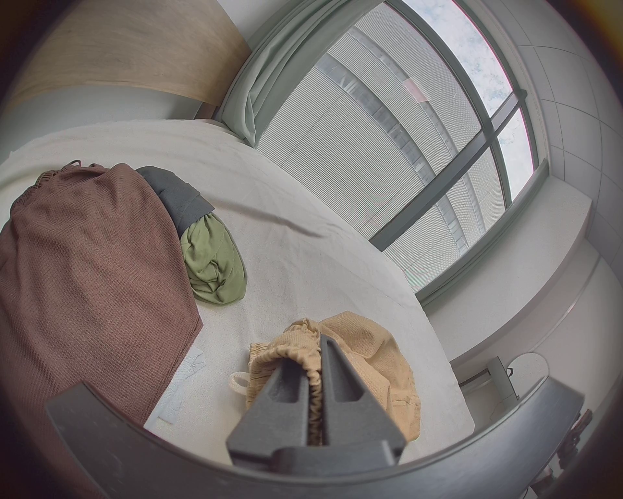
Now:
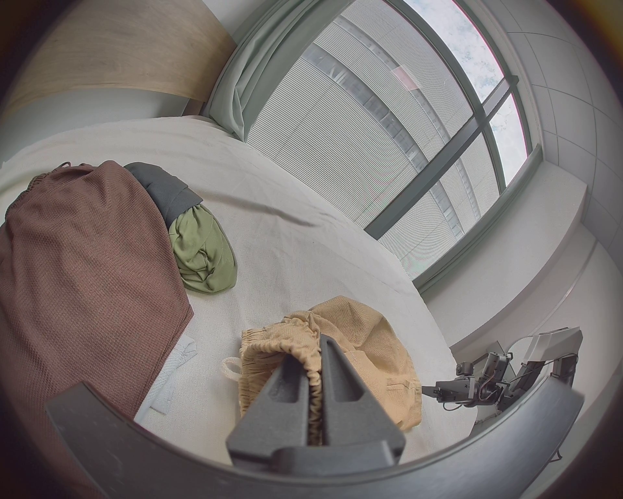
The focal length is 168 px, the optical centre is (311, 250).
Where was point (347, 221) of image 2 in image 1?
[353, 232]
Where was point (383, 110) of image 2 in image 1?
[391, 121]
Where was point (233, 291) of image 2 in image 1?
[242, 302]
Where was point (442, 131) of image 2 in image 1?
[449, 143]
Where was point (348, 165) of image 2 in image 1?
[356, 176]
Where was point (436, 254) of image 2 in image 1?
[440, 267]
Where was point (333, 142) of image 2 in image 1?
[342, 153]
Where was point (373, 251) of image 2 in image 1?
[378, 263]
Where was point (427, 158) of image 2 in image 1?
[434, 170]
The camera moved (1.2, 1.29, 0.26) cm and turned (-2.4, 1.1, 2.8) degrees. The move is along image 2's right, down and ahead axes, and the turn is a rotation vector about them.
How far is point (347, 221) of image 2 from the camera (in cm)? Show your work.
Same point in image 1: (353, 232)
Lens distortion: small
With the camera's turn undone = (353, 232) rotated by (2.4, -1.1, -2.8) degrees = (349, 223)
Parallax in x = 349 - 347 = 2 px, too small to triangulate
Depth: about 112.9 cm
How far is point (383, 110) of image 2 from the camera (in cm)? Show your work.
Same point in image 1: (391, 121)
Lens distortion: too large to triangulate
Depth: about 92.0 cm
